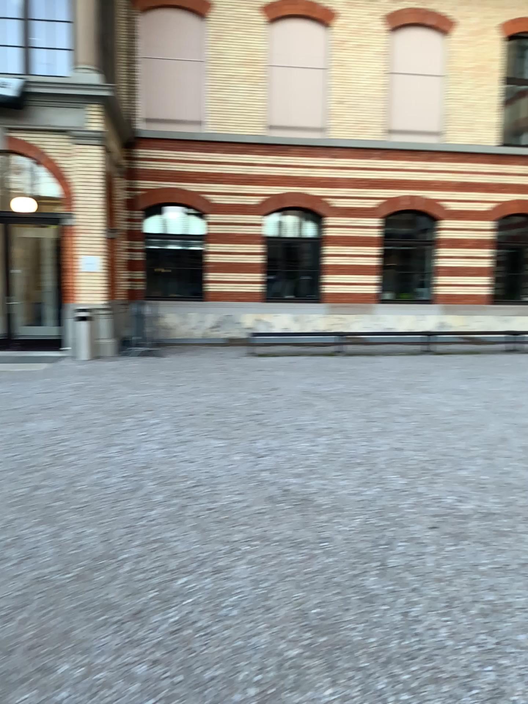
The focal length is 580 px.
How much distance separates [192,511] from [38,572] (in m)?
1.10

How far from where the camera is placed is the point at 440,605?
283 centimetres

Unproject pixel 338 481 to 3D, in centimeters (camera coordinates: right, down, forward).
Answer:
(59, 107, 454)

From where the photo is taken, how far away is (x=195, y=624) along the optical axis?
2.65m

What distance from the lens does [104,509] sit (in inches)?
156

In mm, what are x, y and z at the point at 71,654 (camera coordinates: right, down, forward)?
(-805, 1305, 2443)

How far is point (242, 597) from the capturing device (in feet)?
9.44

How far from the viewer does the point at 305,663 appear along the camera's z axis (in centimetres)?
240

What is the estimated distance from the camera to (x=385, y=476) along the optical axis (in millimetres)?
4652

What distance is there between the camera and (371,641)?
100 inches

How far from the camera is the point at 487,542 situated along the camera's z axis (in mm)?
3527

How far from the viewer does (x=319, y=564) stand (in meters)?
3.23

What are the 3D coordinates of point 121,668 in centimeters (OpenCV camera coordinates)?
(-58, 131, 236)

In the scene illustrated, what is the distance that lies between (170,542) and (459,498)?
2102 millimetres

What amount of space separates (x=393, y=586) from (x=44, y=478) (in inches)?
110
